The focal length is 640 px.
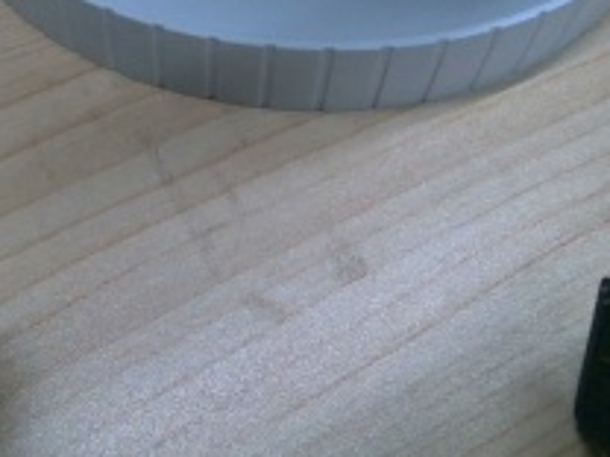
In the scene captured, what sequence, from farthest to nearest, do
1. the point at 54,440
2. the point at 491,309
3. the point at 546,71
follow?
the point at 546,71, the point at 491,309, the point at 54,440

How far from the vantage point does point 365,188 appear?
0.13 meters

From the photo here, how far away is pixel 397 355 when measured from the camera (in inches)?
4.62

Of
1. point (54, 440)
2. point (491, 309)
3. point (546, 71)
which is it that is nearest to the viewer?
point (54, 440)

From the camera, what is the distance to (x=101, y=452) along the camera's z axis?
0.10m

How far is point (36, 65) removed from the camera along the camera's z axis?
0.14 metres

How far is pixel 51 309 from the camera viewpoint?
112mm

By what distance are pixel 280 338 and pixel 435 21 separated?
0.07 meters

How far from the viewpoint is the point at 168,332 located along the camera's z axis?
113 mm

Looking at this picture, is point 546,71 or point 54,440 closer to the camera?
point 54,440

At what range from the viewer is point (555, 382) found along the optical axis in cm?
11.9

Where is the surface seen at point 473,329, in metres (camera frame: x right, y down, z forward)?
(0.030, 0.019, 0.122)

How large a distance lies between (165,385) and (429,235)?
5.9 centimetres

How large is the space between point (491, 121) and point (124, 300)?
0.09 m

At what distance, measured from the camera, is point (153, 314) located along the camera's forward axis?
0.11m

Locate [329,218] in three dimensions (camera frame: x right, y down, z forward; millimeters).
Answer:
(4, -2, 129)

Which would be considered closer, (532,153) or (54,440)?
(54,440)

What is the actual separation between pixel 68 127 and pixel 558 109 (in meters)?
0.10

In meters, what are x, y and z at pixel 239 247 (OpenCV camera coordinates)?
(-0.013, 0.004, 0.123)

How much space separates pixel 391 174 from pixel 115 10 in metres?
0.07

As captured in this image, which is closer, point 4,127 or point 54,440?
point 54,440

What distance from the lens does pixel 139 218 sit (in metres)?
0.12
